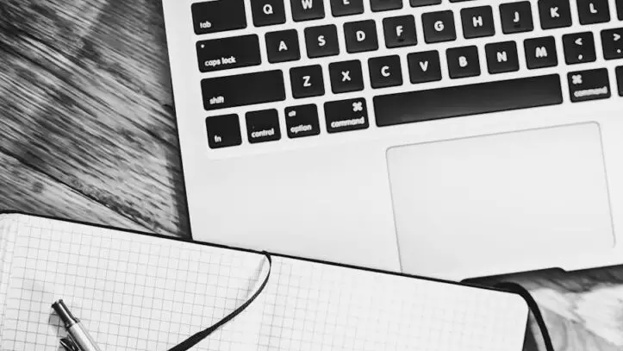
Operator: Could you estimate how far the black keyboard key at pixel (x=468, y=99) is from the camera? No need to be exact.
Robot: approx. 50 centimetres
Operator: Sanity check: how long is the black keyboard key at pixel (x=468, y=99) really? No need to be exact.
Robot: approx. 9 centimetres
